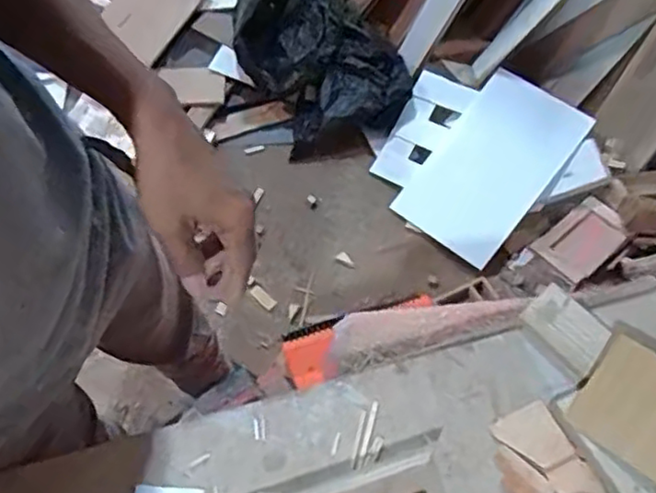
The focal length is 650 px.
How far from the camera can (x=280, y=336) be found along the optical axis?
4.711 feet

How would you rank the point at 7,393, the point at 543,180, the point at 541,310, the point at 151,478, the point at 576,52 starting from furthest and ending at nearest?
1. the point at 576,52
2. the point at 543,180
3. the point at 541,310
4. the point at 151,478
5. the point at 7,393

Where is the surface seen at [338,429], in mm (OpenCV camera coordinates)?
(9, 178, 632)

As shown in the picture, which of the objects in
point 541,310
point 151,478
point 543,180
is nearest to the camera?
point 151,478

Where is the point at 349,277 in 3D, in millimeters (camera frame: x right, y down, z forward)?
(48, 73, 1523)

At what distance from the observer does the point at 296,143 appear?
168.9 cm

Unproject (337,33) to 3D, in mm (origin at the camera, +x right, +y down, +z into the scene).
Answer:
(23, -556, 1703)

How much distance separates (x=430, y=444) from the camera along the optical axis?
61.8cm

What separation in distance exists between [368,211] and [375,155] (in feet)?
0.507

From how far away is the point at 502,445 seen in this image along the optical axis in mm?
634

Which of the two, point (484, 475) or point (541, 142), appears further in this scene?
point (541, 142)

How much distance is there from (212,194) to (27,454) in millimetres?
381

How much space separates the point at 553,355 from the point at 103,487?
461 millimetres

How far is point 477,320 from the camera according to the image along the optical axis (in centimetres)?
78.3

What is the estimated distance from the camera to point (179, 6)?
1.826 metres

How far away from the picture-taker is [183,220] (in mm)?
441

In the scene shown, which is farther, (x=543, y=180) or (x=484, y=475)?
(x=543, y=180)

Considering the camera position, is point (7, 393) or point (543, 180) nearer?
point (7, 393)

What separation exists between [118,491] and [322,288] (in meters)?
0.943

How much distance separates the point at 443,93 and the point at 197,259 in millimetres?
1334

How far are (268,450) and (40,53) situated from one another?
16.04 inches

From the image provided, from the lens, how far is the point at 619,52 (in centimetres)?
168.2

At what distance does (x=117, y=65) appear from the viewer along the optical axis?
0.413 metres
